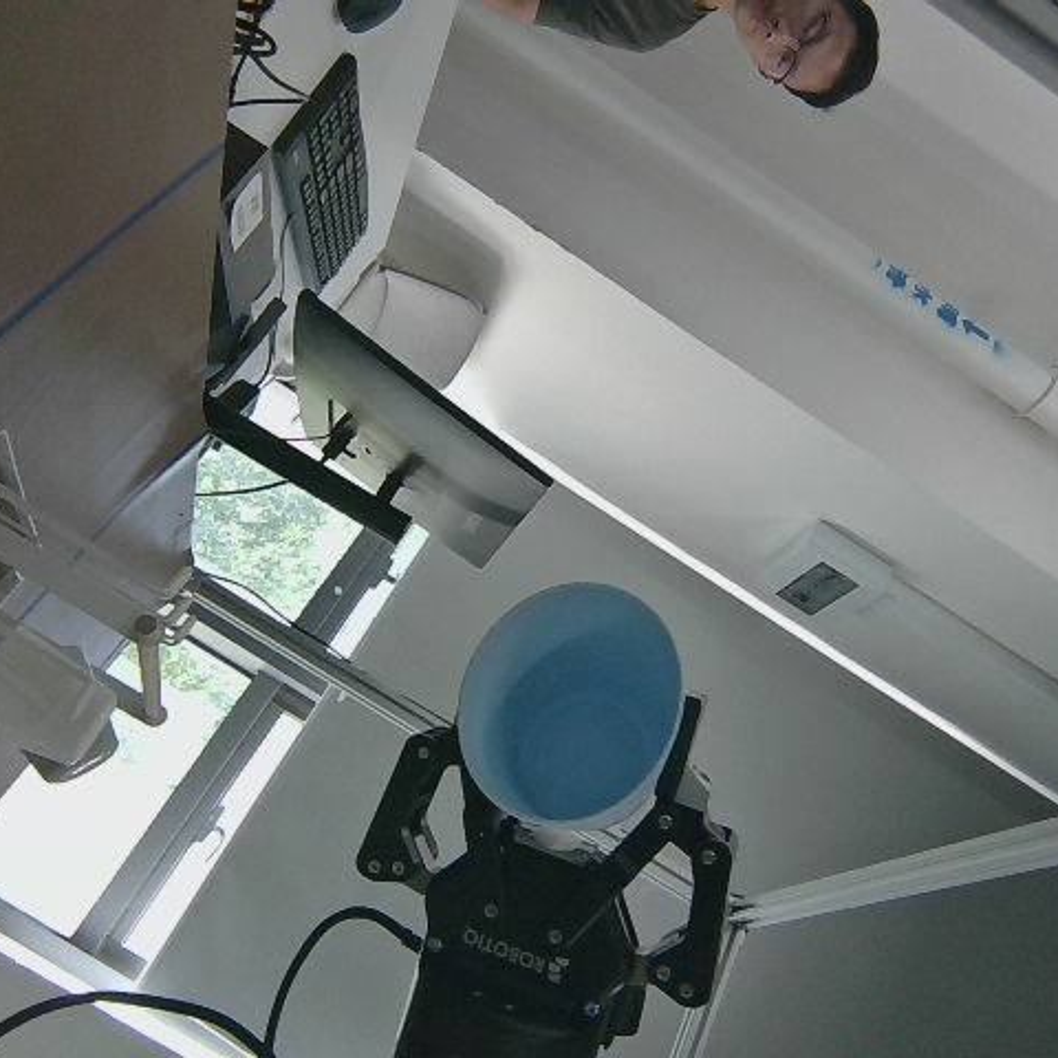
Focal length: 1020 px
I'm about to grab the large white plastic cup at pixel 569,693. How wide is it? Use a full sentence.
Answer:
To grasp the large white plastic cup at pixel 569,693, the gripper must open about 0.077 m.
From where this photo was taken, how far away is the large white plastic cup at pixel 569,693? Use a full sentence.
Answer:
The depth of the large white plastic cup at pixel 569,693 is 0.380 m.
